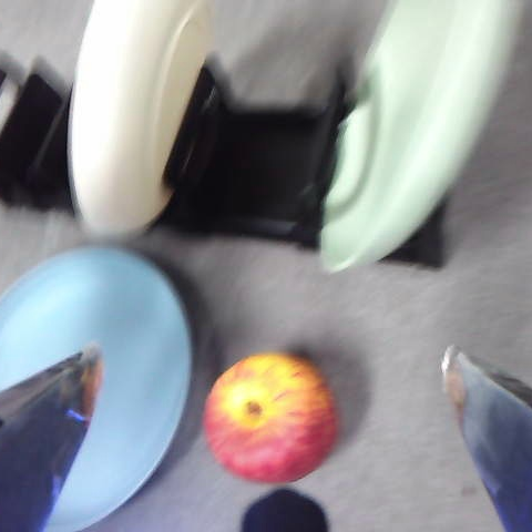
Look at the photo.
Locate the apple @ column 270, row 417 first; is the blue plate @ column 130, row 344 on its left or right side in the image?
left
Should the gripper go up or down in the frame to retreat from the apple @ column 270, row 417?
up
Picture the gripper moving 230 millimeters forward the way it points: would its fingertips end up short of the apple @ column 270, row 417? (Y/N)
N
